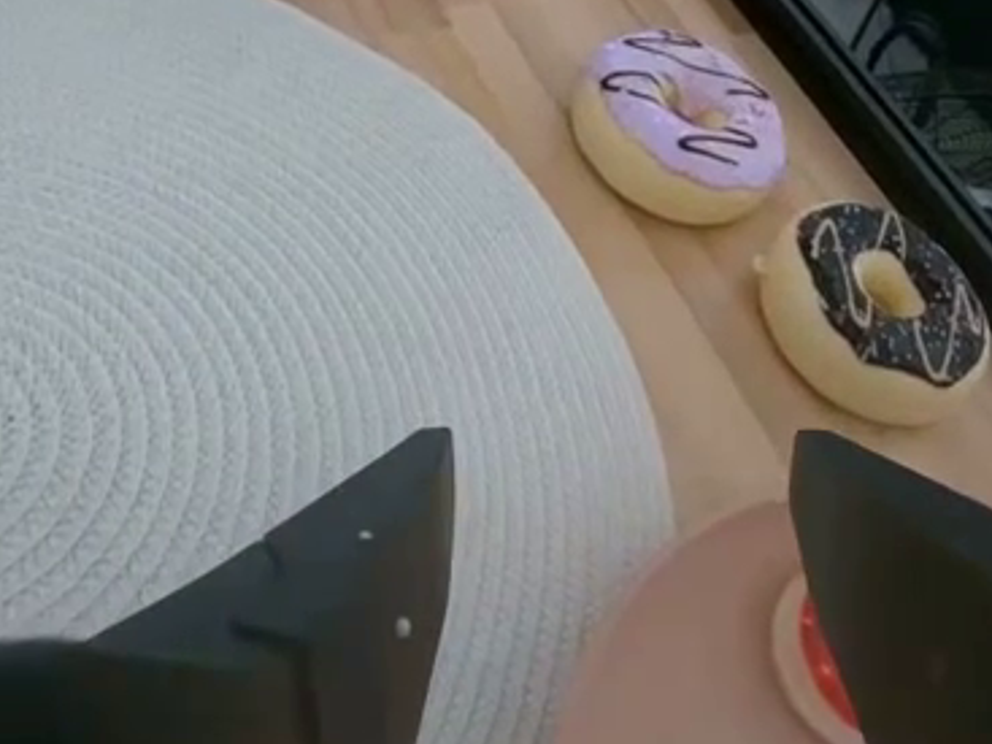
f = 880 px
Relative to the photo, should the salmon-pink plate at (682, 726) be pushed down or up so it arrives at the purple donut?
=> up
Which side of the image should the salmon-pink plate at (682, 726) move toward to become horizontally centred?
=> left
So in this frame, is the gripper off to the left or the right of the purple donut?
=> left
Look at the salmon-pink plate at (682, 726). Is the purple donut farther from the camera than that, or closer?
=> farther
